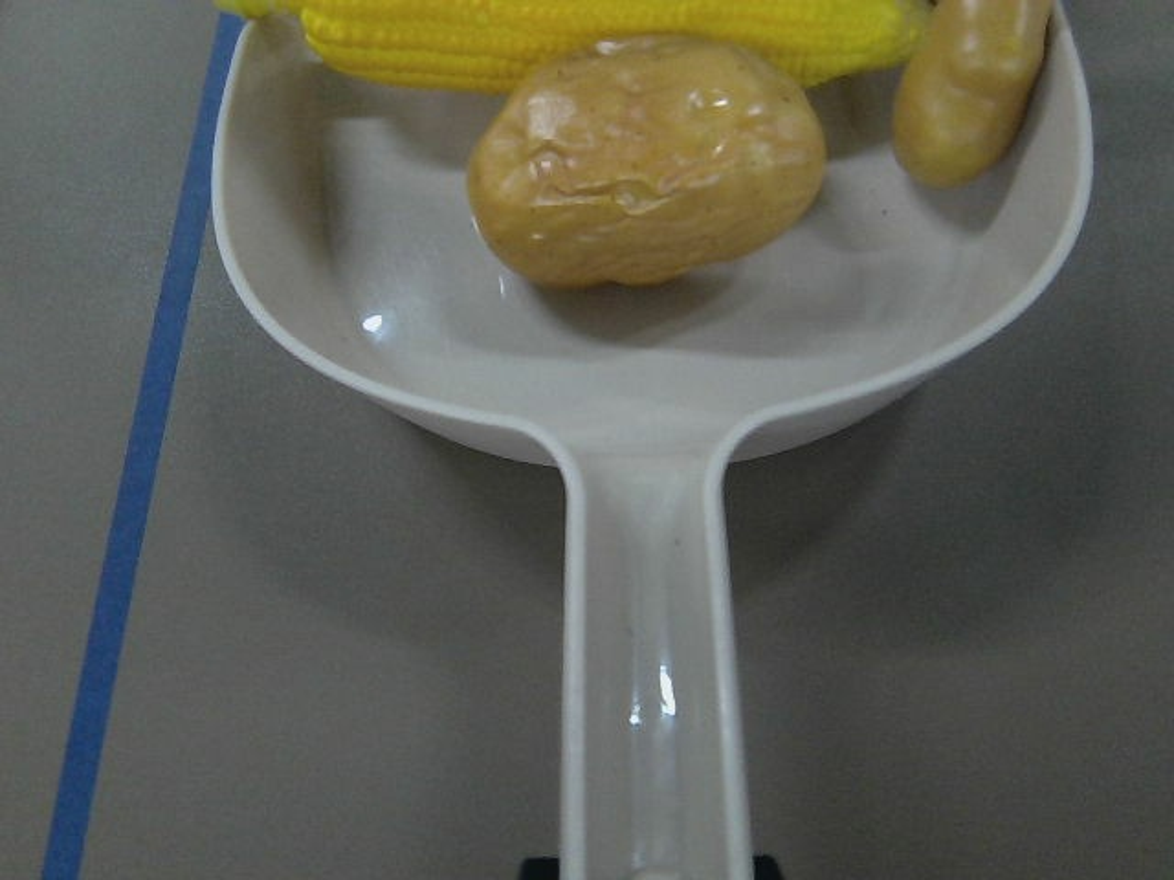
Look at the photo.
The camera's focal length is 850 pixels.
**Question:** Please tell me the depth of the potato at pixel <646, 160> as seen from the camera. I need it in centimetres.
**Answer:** 20.3 centimetres.

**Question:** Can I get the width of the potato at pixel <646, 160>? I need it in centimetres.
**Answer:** 6.0 centimetres.

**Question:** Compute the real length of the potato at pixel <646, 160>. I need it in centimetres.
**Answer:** 8.7 centimetres.

